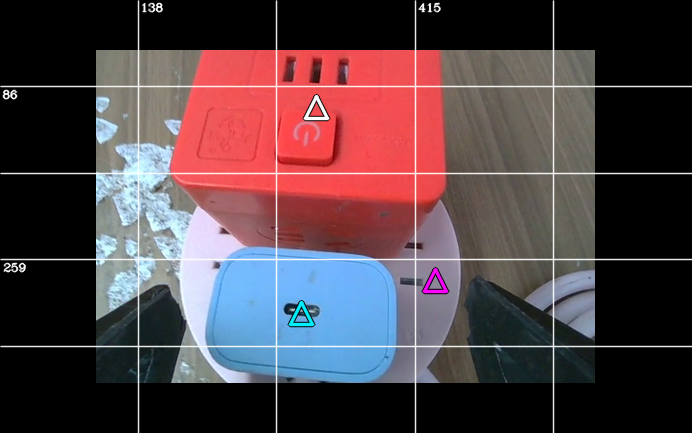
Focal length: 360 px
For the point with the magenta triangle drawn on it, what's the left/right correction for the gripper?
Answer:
0.038 meters to the right
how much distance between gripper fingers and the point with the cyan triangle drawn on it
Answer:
0.015 meters
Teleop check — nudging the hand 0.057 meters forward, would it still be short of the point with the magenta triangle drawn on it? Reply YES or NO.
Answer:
NO
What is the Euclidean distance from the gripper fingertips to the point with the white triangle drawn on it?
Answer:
0.052 meters
